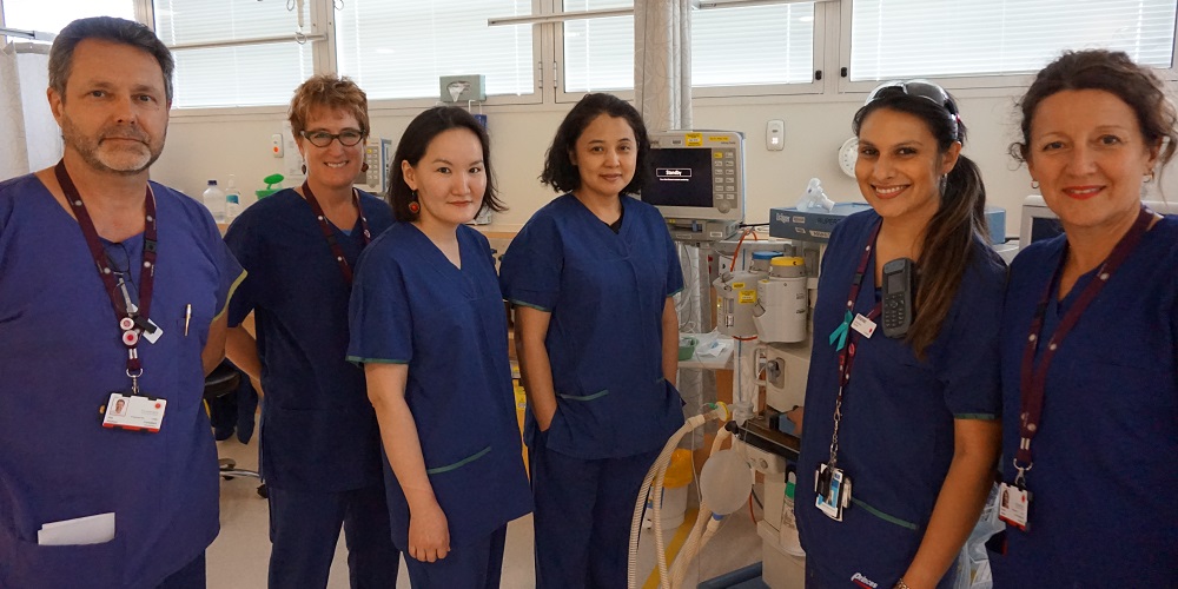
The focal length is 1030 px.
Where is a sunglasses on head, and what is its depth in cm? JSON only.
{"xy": [914, 91], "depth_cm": 161.3}
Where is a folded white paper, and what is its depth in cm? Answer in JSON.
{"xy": [78, 531], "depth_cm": 156.0}
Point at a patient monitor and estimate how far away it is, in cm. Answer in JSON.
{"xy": [697, 183], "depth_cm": 258.6}
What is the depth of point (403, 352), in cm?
180.1
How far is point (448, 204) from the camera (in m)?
1.88
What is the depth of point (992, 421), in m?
1.51
